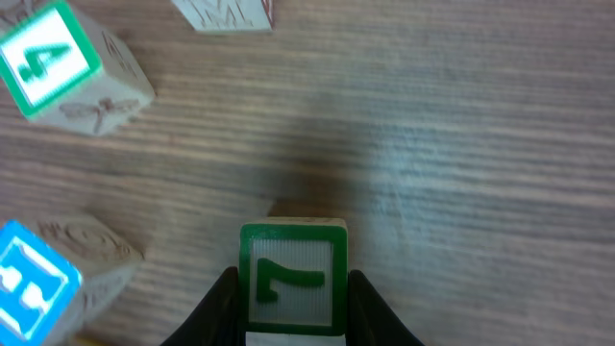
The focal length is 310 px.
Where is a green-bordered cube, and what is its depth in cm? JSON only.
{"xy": [293, 256], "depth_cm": 7.9}
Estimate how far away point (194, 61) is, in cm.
12.4
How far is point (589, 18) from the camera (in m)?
0.112
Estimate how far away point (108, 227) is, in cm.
12.1
